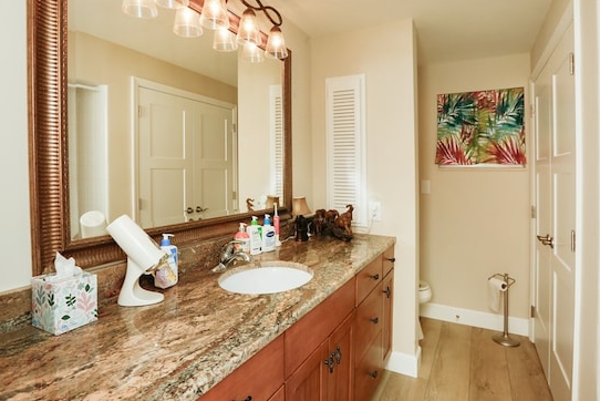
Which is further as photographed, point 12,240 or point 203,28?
point 203,28

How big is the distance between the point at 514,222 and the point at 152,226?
275 centimetres

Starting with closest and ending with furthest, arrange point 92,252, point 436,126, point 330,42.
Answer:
1. point 92,252
2. point 330,42
3. point 436,126

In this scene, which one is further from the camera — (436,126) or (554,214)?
(436,126)

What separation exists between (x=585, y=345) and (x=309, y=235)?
1402 mm

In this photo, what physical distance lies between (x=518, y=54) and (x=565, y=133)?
1.35 metres

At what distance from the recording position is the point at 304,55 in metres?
2.32

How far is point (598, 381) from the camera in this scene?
119 centimetres

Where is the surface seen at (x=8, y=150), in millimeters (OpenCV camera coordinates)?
(-747, -129, 856)

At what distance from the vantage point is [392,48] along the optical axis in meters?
2.10

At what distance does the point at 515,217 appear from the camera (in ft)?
8.81

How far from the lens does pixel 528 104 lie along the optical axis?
8.41 ft

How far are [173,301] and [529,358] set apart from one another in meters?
2.54

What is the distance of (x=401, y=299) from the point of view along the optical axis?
2.20 metres

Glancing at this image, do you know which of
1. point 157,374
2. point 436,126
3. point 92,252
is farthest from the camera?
point 436,126

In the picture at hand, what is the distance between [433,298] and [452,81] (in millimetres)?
1972

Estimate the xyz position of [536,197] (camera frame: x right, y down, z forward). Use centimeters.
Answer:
(175, -2, 239)

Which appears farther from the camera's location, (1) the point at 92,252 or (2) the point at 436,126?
(2) the point at 436,126

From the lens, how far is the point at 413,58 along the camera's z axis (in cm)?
208

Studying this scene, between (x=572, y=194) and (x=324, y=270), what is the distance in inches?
47.5

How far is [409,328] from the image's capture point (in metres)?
2.17

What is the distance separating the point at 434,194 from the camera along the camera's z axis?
2992 millimetres

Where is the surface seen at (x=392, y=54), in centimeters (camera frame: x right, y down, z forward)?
(60, -94, 210)
